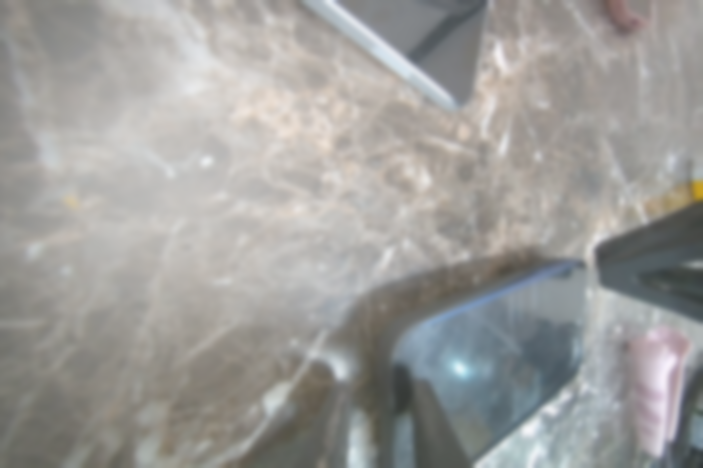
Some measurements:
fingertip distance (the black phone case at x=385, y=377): 0.7 centimetres
